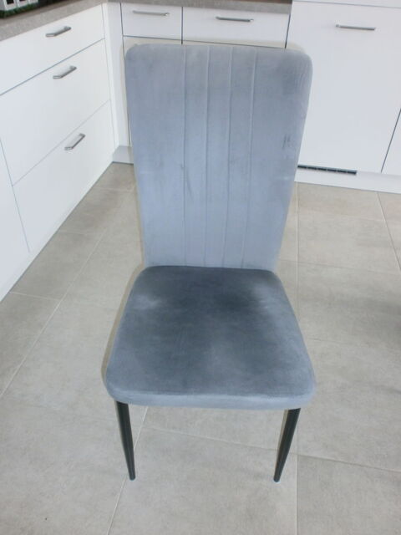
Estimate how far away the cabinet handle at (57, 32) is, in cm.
157.4
